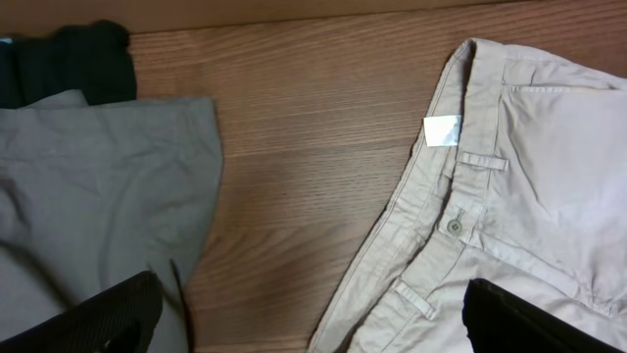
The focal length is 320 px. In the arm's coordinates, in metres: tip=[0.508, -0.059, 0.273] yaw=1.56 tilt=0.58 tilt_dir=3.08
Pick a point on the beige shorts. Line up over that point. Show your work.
Beige shorts: pixel (506, 212)
Going straight down, the gripper lands at: (305, 235)
Gap right in the picture ≈ 0.221 m
Gap up in the picture ≈ 0.028 m
Picture right, in the arm's axes = (cos(yaw), sin(yaw)) = (cos(1.56), sin(1.56)) = (0.011, 1.000)
Picture up, in the arm's axes = (-sin(yaw), cos(yaw)) = (-1.000, 0.011)
Move = gap right · picture right + gap up · picture up = 0.221 · (0.011, 1.000) + 0.028 · (-1.000, 0.011) = (-0.026, 0.221) m
Goal = tip + move = (0.508, -0.059) + (-0.026, 0.221) = (0.482, 0.162) m
Length of the move = √((-0.026)² + 0.221²) = 0.223 m
Lined up to begin with (within 0.02 m)? 0.223 ≥ 0.02, so no
